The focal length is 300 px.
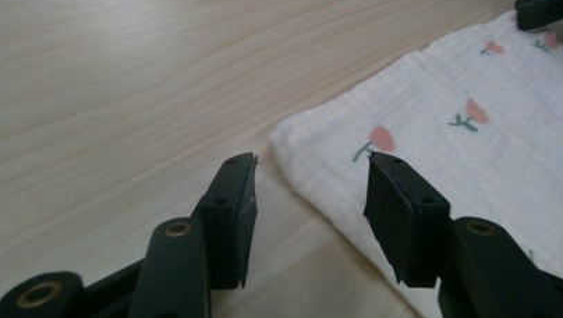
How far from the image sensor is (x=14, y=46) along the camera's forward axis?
0.13 m

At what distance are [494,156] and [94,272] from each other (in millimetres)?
202

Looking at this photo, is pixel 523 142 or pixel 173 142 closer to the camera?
pixel 173 142

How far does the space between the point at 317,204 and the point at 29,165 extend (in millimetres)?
112

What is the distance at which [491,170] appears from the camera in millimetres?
166

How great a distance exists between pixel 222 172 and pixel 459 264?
0.06m

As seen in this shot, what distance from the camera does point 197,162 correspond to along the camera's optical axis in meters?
0.13

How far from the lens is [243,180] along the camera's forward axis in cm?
8.4

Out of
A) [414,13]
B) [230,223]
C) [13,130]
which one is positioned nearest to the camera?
[230,223]

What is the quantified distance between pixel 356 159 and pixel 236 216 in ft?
0.29

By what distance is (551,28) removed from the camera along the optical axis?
0.27m

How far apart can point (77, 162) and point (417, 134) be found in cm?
16.2

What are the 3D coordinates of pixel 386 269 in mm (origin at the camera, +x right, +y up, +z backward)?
(44, -46, -125)

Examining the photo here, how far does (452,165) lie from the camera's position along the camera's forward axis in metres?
0.16

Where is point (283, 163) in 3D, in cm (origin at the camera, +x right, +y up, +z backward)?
(0.1, -0.2, -13.8)

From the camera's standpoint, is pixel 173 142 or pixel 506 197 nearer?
pixel 173 142

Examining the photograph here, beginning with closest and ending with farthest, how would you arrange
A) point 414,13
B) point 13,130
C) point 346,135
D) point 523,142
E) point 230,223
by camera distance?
point 230,223 → point 13,130 → point 346,135 → point 523,142 → point 414,13

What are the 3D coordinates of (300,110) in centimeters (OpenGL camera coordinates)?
(1.0, 2.5, -15.5)

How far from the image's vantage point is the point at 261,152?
13.8 cm

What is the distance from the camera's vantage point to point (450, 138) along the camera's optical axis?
0.559 ft

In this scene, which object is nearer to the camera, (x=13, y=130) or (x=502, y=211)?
(x=13, y=130)

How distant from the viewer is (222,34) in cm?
16.7

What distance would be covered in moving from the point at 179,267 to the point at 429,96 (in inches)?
6.97
